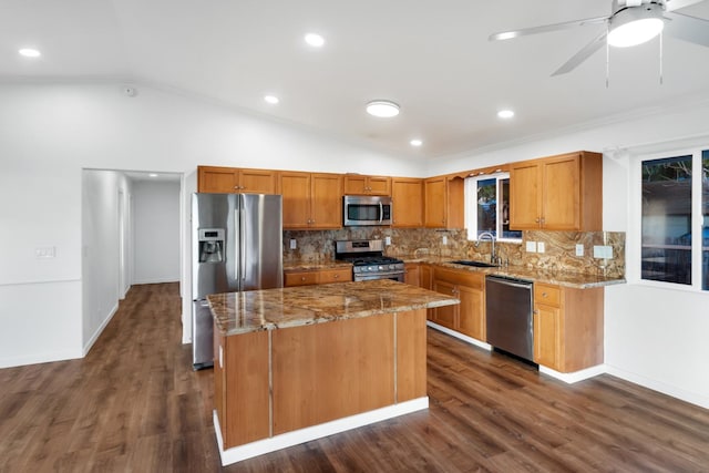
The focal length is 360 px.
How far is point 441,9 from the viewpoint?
221 cm

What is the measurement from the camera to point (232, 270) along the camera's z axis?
3.86 metres

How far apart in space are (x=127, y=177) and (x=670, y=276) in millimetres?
8919

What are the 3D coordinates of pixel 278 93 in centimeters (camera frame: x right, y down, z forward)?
(-82, -154, 393)

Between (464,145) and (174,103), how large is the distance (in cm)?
370

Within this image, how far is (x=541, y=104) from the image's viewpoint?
3354 mm

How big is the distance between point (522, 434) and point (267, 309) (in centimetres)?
196

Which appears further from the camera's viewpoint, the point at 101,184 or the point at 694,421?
the point at 101,184

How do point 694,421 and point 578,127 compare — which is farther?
point 578,127

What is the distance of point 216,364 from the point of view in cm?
258

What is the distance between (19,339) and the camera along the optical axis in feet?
12.5

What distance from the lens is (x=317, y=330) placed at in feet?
8.21

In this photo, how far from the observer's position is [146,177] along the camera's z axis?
7824 millimetres

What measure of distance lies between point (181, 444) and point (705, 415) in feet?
12.5

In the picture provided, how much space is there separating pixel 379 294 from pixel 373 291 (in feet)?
0.32

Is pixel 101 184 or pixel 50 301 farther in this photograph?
pixel 101 184

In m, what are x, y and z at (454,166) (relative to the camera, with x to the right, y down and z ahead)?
(1.51, -1.05, 5.49)

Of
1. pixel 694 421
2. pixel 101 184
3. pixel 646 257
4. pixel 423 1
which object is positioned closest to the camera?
pixel 423 1

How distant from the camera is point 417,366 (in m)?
2.87

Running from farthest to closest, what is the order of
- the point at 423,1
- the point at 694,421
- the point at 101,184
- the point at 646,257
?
the point at 101,184 > the point at 646,257 > the point at 694,421 > the point at 423,1

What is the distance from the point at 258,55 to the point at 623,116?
10.9 feet

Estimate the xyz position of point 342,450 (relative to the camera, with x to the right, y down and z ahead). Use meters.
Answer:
(-0.08, 1.39, 2.38)

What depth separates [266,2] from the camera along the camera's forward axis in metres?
2.41
